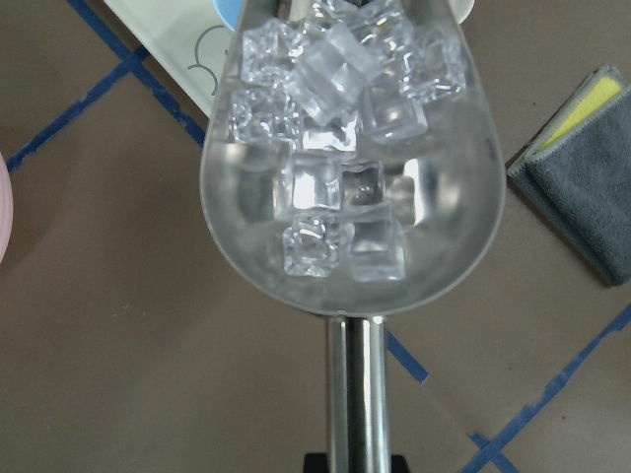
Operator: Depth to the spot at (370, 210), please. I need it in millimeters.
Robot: 153 millimeters
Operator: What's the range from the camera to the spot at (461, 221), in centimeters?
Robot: 15.1 centimeters
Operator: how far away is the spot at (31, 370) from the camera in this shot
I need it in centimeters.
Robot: 32.6 centimeters
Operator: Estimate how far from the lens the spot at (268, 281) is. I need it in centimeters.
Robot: 14.0 centimeters
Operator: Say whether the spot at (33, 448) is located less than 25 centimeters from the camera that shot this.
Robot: Nope
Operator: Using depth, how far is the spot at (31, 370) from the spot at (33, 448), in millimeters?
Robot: 56 millimeters
